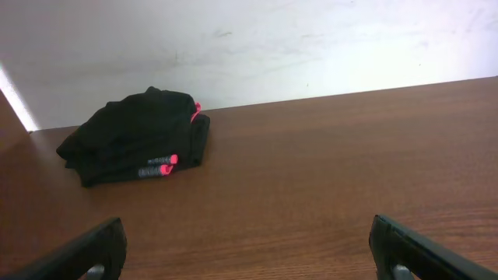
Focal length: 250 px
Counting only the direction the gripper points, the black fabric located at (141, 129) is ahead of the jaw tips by 30.9 cm.
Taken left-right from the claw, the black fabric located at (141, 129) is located 17.7 cm to the left.
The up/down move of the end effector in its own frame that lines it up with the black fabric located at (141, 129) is 9.3 cm down.
